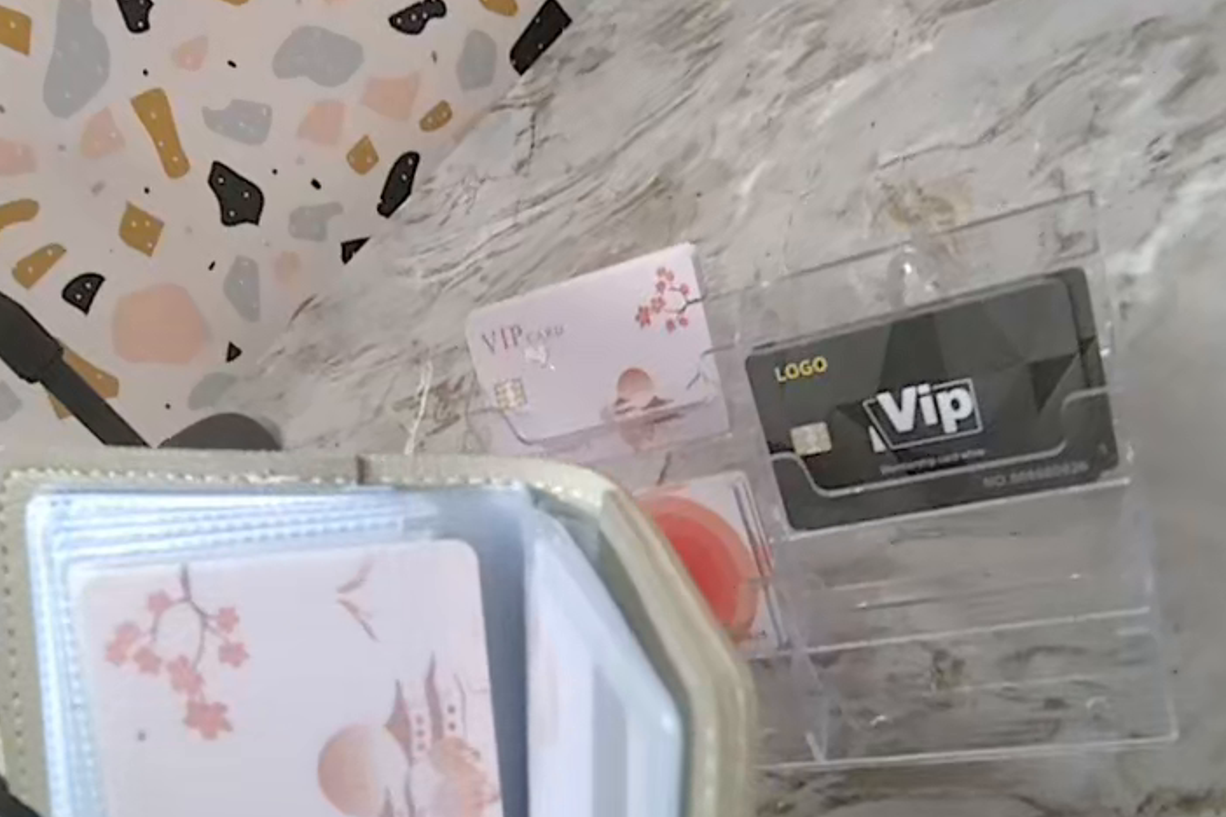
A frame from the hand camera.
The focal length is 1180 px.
> Is the black VIP card located at x=943, y=404 more than 12 centimeters in width? Answer yes or no.
no
> Next: overall length of the black VIP card located at x=943, y=404. I need it in cm.
9.2 centimeters
> Estimate the camera's range to the black VIP card located at x=943, y=404. I need it in cm.
33.0 centimeters
